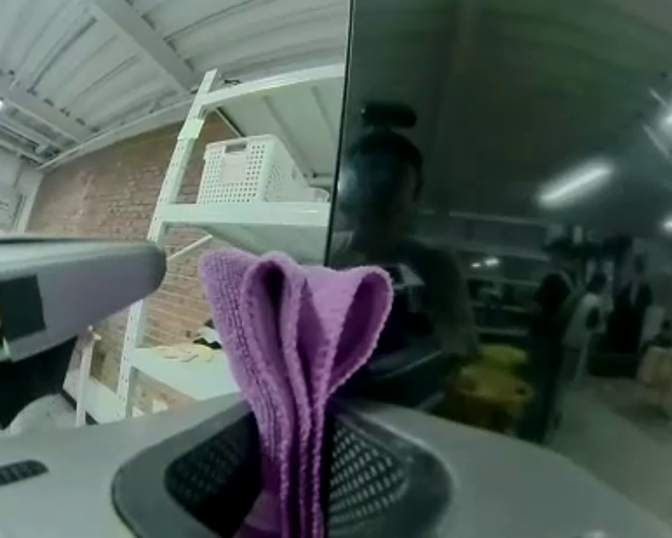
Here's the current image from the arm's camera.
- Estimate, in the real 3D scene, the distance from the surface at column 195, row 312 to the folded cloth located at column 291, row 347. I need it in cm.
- 146.4 cm
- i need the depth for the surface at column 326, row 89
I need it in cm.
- 67.4 cm
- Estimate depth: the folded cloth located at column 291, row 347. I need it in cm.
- 7.8 cm
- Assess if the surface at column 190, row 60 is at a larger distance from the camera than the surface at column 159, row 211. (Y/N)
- Y
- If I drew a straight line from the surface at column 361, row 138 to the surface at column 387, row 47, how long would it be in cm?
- 5.5 cm
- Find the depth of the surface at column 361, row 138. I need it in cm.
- 11.0 cm
